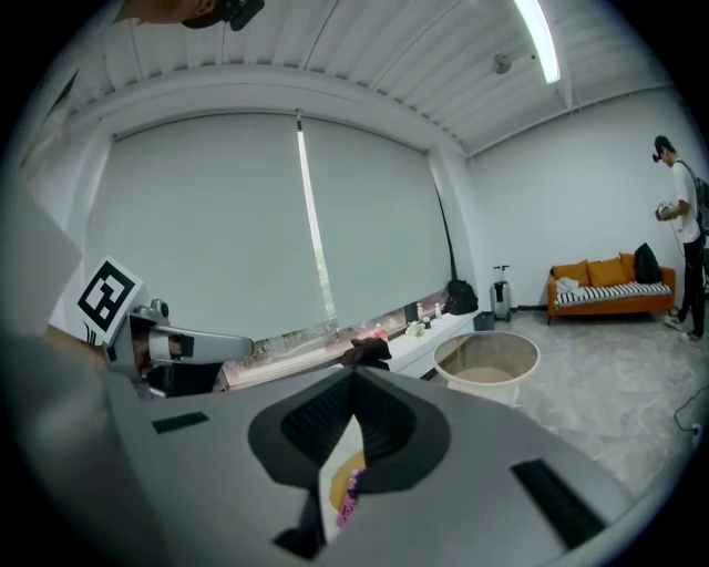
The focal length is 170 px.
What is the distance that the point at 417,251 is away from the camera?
1611mm

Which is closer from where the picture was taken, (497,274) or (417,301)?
(417,301)

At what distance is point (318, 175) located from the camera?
3.717 feet

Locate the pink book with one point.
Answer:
[352, 488]

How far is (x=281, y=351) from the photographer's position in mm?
1070

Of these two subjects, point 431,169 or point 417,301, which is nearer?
point 417,301

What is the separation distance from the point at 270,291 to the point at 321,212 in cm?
65.8

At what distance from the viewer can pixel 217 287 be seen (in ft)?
2.603

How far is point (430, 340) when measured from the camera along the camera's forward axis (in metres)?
1.296

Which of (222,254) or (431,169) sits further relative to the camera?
(431,169)

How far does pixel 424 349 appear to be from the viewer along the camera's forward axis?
1.258 meters

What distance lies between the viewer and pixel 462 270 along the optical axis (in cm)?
191.2

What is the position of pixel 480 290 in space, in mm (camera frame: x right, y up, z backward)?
(1591, -85, -1840)

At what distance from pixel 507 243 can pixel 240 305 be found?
3.368 metres

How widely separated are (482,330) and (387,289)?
1411mm

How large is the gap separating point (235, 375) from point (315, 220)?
1.219 meters

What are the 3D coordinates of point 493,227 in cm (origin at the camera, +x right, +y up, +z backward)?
(223.9, 92.4, -217.4)

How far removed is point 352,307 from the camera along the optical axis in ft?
3.936
